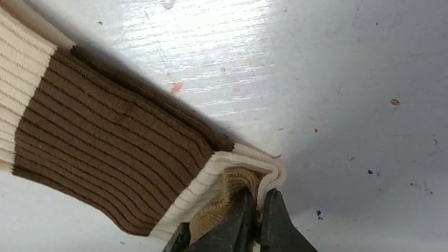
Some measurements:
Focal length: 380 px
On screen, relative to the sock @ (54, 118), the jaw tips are lower.
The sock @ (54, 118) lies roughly 3.3 in from the fingertips.
